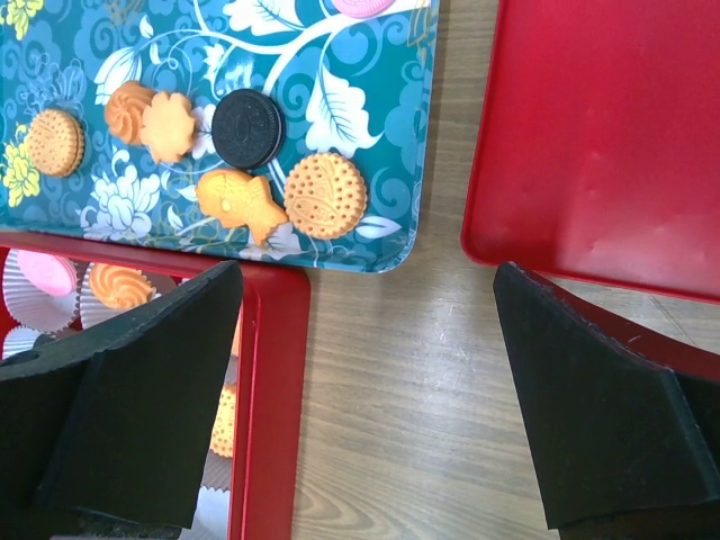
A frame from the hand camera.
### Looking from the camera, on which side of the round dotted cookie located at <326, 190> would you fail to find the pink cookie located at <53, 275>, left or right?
right

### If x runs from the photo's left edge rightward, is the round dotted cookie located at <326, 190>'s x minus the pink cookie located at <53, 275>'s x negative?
no

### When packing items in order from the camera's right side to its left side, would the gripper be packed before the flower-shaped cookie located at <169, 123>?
yes

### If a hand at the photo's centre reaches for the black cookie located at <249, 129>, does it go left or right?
left

